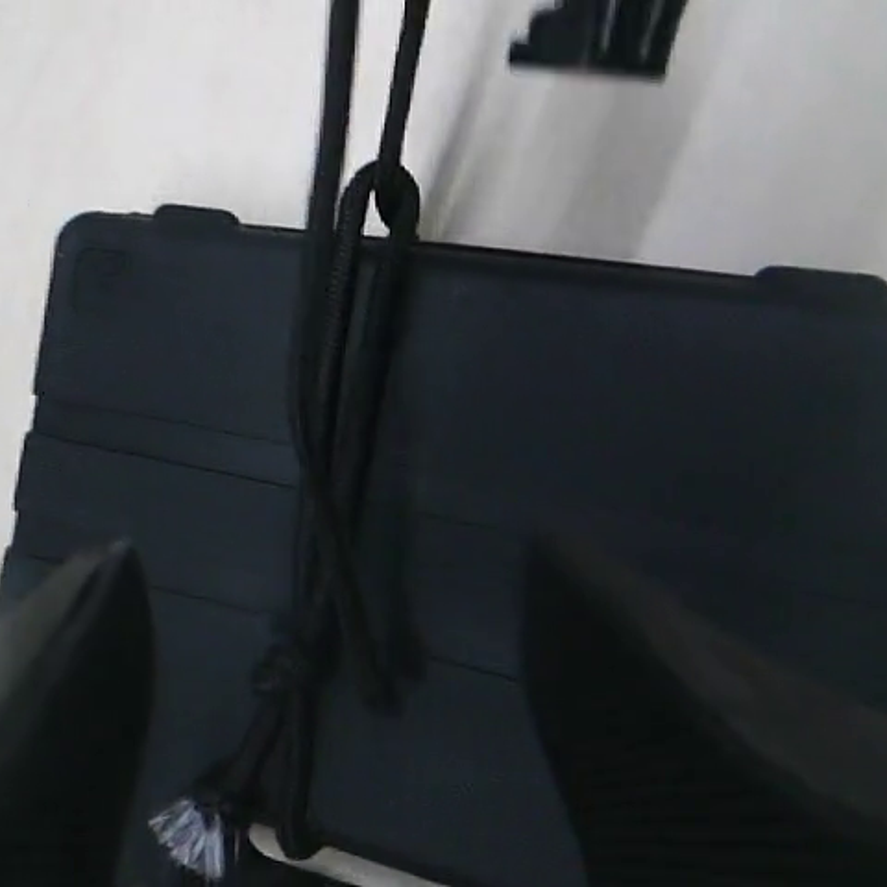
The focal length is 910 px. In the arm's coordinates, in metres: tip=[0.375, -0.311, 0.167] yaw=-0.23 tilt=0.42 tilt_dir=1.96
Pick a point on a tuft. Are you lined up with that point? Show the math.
Tuft: at (191, 832)
Spot straight below the gripper: (446, 513)
Gap right in the picture ≈ -0.070 m
Gap up in the picture ≈ -0.088 m
Picture right, in the arm's axes = (cos(yaw), sin(yaw)) = (cos(-0.23), sin(-0.23)) = (0.974, -0.228)
Picture up, in the arm's axes = (-sin(yaw), cos(yaw)) = (0.228, 0.974)
Move = gap right * picture right + gap up * picture up = -0.070 * (0.974, -0.228) + (-0.088) * (0.228, 0.974) = (-0.088, -0.070) m
Target = tip + move = (0.375, -0.311) + (-0.088, -0.070) = (0.287, -0.381) m
Distance to move = sqrt((-0.088)^2 + (-0.070)^2) = 0.112 m
Lined up (within 0.02 m)? 0.112 >= 0.02, so no
